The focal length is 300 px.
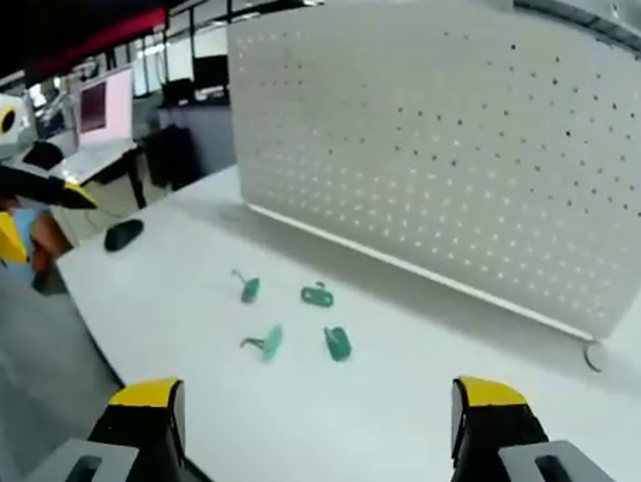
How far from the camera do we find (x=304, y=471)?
20.9cm

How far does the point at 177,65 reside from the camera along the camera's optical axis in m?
4.228

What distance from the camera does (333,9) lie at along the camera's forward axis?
1.010 feet

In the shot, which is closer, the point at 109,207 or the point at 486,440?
the point at 486,440

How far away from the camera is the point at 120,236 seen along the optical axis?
0.492 meters

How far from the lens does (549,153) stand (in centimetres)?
25.0

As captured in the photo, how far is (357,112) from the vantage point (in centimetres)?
37.2

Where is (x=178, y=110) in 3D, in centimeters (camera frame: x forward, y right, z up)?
(236.6, -131.1, 120.8)

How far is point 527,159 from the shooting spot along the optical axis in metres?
0.271

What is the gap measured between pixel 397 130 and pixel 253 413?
366 mm

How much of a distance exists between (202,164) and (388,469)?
2755mm

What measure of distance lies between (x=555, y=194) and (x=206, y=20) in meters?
5.398

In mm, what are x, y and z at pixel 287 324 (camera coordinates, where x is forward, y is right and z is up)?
(360, -41, -103)

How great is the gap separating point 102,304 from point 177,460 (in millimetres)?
423

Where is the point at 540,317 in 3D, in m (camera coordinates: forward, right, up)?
(0.338, 0.318, -0.110)

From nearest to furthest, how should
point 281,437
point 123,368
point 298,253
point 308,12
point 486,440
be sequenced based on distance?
point 486,440, point 281,437, point 123,368, point 308,12, point 298,253

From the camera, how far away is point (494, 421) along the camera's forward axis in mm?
67

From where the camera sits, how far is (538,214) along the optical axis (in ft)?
0.948

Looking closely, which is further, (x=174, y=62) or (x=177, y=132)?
(x=174, y=62)

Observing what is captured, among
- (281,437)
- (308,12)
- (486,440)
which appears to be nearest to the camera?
(486,440)

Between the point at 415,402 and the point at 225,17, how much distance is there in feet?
16.854

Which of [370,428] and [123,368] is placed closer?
[370,428]

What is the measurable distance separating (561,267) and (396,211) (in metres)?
0.249
